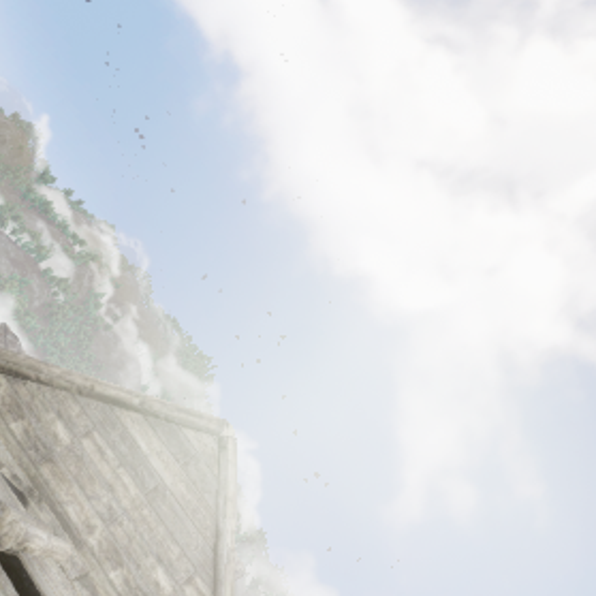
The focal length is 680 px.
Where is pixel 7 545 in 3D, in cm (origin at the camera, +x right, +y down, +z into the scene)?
(-324, 288, 880)

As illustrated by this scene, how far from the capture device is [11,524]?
8932 millimetres

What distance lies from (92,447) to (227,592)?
10.8ft

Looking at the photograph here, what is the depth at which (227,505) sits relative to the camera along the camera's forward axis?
12.0 m

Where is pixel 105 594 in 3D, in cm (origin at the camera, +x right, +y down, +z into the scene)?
(-273, 445, 1106)

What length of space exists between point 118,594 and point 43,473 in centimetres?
231

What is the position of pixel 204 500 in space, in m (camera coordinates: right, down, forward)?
(-1.43, 3.40, 12.02)

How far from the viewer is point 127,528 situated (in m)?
11.6

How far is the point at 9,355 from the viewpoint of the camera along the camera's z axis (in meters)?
12.8

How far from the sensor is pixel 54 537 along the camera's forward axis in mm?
10289

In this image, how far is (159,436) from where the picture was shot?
12.5 meters

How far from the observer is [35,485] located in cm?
1182

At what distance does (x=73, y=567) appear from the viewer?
35.6ft

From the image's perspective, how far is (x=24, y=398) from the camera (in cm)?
1260
